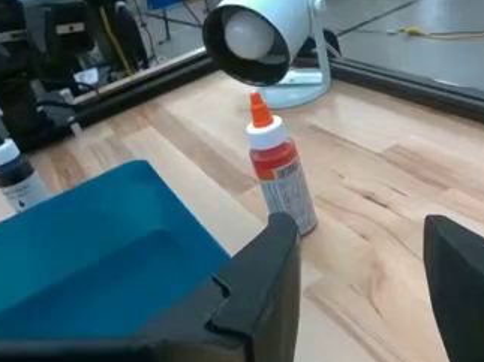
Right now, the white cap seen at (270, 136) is 9.6 inches from the gripper tips.
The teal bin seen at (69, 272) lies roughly 15.3 inches from the fingertips.
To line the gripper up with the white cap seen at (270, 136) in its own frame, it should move 1.7 inches left and 2.3 inches down.
